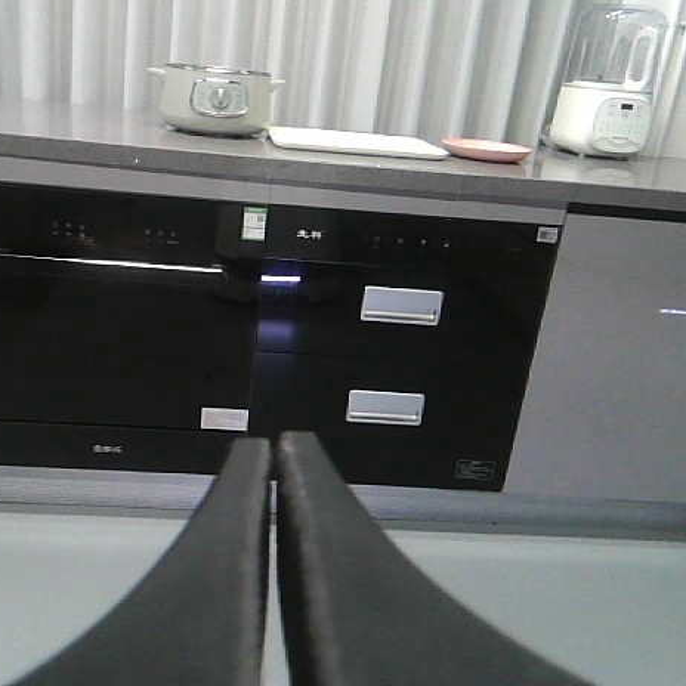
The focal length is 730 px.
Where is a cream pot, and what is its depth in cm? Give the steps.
Pixel: (212, 99)
Edges: (161, 95), (271, 105)
Size in pixels = √((271 - 161)² + (105 - 95)²) = 110 px
Actual size ≈ 23.5 cm
Distance from the camera = focal length · actual size / size in pixels = 730 · 23.5 / 110 = 156.0 cm
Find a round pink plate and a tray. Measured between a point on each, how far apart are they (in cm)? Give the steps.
Round pink plate: at (485, 148), depth ≈ 165.9 cm
Tray: at (358, 142), depth ≈ 162.2 cm
Difference across the image ≈ 29.0 cm
Depth difference = 165.9 - 162.2 = 3.7 cm
Total distance = √(difference across the image² + depth difference²) = √(29.0² + 3.7²) = 29.2 cm
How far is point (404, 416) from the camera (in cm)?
158.1
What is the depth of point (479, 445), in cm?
161.6
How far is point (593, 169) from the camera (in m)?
1.62
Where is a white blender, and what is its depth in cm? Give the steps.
Pixel: (611, 80)
Edges: (563, 73), (651, 87)
Size in pixels = √((651 - 563)² + (87 - 73)²) = 89 px
Actual size ≈ 22.7 cm
Distance from the camera = focal length · actual size / size in pixels = 730 · 22.7 / 89 = 186.2 cm
